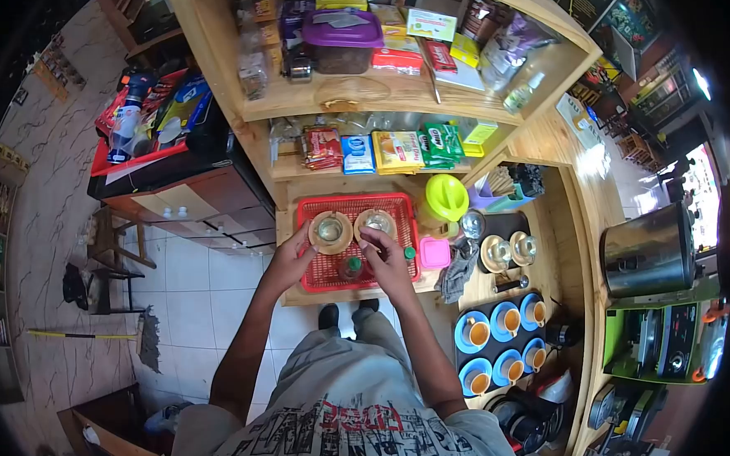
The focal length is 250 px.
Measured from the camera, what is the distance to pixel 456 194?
63.8 centimetres

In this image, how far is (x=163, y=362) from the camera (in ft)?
3.844

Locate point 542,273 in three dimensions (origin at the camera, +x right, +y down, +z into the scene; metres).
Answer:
(0.776, 0.182, 0.890)

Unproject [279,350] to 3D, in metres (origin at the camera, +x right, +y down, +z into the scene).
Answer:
(-0.525, 0.761, 1.386)

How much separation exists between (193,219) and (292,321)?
3.179 feet

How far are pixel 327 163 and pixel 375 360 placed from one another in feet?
1.383

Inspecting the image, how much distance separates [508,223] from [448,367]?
69.3 cm

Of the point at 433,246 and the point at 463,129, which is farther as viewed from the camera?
the point at 433,246

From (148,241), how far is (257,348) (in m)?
1.598

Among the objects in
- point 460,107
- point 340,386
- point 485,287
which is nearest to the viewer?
point 340,386

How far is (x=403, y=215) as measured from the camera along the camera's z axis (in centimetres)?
82.2

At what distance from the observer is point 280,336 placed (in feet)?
4.511

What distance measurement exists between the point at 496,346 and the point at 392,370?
0.552 m

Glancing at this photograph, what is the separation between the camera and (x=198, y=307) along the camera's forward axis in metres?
1.329

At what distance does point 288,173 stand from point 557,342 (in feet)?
3.695

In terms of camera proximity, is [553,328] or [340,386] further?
[553,328]

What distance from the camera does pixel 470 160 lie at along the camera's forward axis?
2.089 feet

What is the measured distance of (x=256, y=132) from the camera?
432 mm

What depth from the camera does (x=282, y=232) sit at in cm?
78.3

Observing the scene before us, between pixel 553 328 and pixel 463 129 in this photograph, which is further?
pixel 553 328

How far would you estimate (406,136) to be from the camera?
0.579 meters

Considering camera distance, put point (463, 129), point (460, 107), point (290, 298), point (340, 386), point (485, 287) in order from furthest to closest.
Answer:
point (485, 287) > point (290, 298) > point (463, 129) > point (460, 107) > point (340, 386)

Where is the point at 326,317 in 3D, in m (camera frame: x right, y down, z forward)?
(-0.226, 0.531, 1.427)
